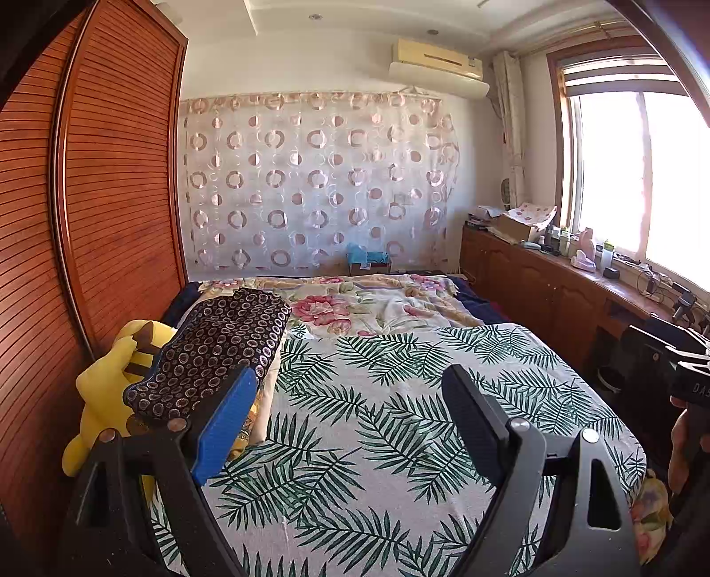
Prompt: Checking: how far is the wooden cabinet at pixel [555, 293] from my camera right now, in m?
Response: 1.244 metres

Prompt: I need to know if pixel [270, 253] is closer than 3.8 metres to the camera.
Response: Yes

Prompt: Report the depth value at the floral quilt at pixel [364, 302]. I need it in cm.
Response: 123.5 centimetres

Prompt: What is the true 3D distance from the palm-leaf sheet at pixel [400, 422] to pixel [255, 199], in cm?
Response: 193.9 centimetres

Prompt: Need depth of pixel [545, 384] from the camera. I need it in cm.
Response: 35.6 centimetres

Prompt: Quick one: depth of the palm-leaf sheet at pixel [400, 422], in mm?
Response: 320 millimetres

